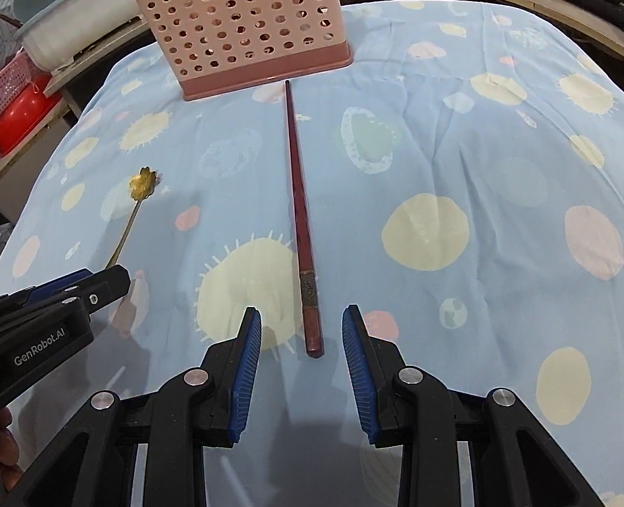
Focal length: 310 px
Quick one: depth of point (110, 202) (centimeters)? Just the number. 22.5
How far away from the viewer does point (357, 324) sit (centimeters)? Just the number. 10.7
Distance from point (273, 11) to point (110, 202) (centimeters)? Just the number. 21.8
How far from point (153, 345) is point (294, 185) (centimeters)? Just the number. 12.4
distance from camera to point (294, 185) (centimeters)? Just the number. 18.9
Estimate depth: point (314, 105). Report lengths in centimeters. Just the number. 23.4
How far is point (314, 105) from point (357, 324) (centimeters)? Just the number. 19.1
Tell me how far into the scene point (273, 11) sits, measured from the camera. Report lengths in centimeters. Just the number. 21.6
